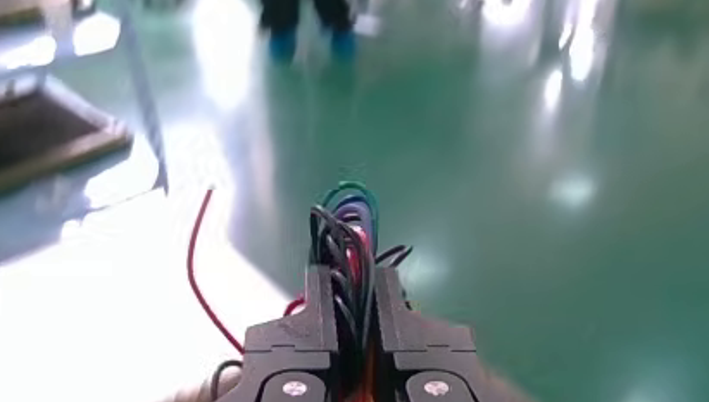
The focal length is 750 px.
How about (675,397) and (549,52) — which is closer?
(675,397)

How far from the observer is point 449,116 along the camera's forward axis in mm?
2311

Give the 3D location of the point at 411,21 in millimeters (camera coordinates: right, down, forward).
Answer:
(213, -687, 3033)

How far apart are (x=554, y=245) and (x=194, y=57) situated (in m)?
1.798

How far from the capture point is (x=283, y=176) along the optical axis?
210.3 centimetres

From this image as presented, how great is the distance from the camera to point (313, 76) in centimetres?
267.3

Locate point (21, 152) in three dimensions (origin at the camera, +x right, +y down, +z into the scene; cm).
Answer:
(-79.1, -11.4, 175.5)

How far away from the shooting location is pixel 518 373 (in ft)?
4.521

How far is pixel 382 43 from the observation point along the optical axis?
9.436 ft

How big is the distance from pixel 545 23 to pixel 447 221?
132.9 centimetres

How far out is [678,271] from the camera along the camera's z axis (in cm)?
158.1

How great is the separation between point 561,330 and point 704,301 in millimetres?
288

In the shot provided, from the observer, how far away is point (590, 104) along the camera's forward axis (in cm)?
226.8

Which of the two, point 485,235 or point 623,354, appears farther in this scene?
point 485,235

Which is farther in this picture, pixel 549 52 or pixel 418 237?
pixel 549 52

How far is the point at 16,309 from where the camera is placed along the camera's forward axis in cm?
83.3

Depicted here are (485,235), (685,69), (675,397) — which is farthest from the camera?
(685,69)

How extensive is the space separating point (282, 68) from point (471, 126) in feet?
2.817

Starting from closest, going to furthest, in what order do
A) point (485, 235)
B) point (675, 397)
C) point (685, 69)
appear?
point (675, 397), point (485, 235), point (685, 69)

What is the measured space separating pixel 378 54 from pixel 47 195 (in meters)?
1.479

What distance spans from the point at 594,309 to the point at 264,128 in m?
1.231

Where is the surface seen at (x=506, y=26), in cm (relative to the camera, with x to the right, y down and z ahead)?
(54.9, -63.0, 288.8)

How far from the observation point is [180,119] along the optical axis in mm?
2497
